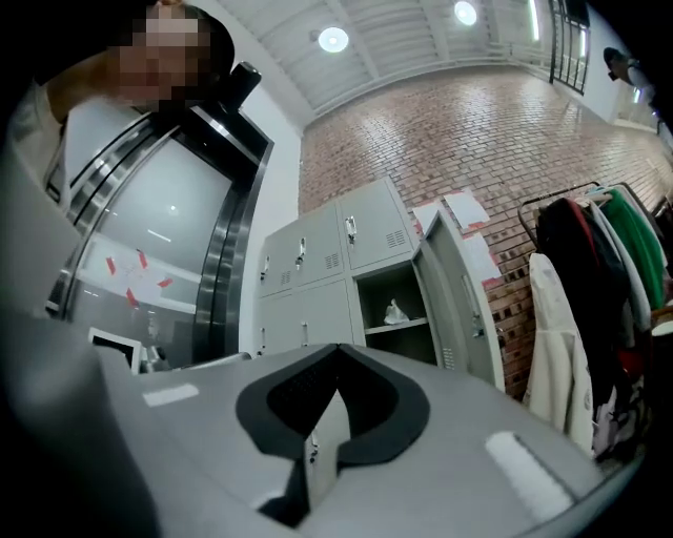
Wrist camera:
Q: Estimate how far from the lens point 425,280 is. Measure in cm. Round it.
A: About 48 centimeters.
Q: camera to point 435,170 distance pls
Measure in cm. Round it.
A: About 103 centimeters.
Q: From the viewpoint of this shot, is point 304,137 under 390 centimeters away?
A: Yes.
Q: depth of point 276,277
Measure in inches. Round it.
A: About 34 inches.
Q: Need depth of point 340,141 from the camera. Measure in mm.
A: About 1839 millimeters.
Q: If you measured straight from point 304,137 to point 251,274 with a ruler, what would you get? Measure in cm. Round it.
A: About 307 centimeters.
